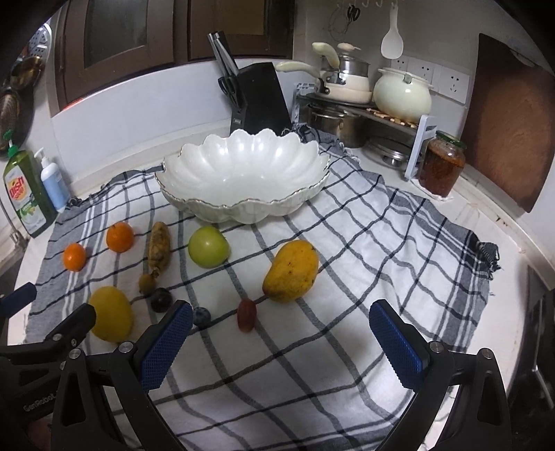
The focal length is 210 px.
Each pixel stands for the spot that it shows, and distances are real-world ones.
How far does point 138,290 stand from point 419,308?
0.345 metres

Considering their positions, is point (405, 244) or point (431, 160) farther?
point (431, 160)

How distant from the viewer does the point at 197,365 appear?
0.166 m

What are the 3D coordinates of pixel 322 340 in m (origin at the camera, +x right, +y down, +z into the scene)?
(0.041, 0.100, 0.191)

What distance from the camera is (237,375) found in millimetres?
164

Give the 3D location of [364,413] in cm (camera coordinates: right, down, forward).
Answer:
(7.8, 16.2, 13.7)

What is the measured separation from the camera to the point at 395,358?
0.072 metres

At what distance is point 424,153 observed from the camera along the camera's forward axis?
39.2 centimetres

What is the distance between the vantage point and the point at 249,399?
14.8 cm

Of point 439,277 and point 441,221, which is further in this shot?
point 441,221

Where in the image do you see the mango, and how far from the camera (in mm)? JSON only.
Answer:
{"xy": [290, 271], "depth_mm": 212}

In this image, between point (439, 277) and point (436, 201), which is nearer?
point (439, 277)

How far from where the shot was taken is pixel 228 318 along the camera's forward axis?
0.205 metres

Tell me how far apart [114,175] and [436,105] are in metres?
0.916

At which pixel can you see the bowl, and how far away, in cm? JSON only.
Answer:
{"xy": [243, 180], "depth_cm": 38.9}

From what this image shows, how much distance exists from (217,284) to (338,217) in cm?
20.6

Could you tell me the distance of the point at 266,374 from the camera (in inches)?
6.54

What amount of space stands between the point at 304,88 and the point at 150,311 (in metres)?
0.683

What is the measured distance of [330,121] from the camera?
0.512 metres
